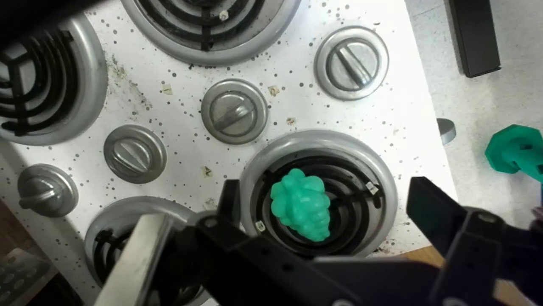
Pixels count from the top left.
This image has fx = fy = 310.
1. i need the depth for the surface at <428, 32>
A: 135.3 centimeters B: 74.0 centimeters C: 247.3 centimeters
B
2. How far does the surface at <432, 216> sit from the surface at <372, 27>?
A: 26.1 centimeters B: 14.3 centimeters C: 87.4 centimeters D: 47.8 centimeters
B
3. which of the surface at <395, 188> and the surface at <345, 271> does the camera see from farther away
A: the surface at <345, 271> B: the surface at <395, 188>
B
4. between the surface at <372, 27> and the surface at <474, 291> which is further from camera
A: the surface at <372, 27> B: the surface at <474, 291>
A
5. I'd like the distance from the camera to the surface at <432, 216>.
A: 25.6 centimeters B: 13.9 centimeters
B
